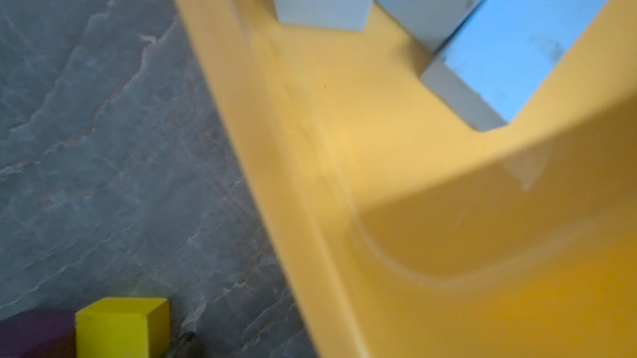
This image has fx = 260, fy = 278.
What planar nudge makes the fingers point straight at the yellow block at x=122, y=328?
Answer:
6 cm left, then 1 cm up.
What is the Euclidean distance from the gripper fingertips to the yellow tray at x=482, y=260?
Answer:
7 cm.
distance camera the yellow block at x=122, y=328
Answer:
8 cm.
